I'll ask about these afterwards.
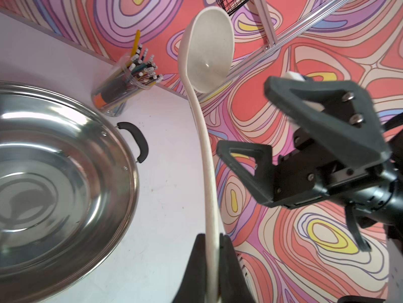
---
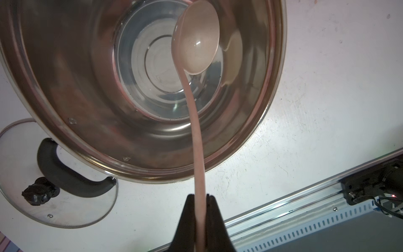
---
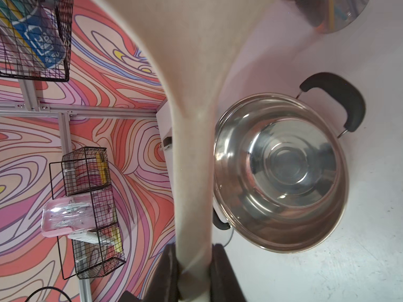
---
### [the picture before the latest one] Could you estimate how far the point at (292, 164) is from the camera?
It's roughly 12.3 in from the lens.

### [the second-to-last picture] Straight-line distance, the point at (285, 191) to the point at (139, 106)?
About 14.4 in apart.

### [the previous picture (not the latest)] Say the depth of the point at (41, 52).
Roughly 6.0 in from the viewpoint.

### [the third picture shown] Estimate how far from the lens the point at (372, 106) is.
Around 11.5 in.

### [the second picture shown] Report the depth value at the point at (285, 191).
Depth: 13.0 in.

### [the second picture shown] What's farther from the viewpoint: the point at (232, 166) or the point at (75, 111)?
The point at (232, 166) is farther.

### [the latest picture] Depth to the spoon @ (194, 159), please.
Its depth is about 2.8 in.

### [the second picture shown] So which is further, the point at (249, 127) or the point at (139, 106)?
The point at (139, 106) is deeper.

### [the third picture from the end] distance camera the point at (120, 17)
18.5 in, roughly.

